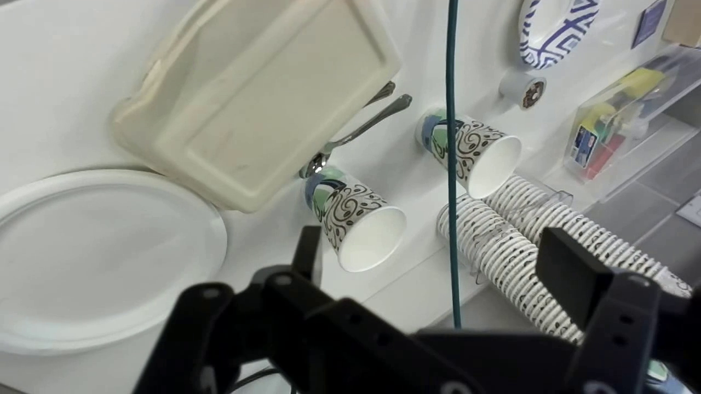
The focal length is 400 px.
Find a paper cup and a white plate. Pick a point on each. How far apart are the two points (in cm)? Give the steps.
Paper cup: at (363, 223), depth ≈ 39.5 cm
White plate: at (113, 239), depth ≈ 37.8 cm
Gap across the image ≈ 23.7 cm
Depth gap = 39.5 − 37.8 = 1.7 cm
Total distance = √(gap across the image² + depth gap²) = √(23.7² + 1.7²) = 23.8 cm
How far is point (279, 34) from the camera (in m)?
0.276
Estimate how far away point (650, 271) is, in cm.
56.9
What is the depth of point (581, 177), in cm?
82.7
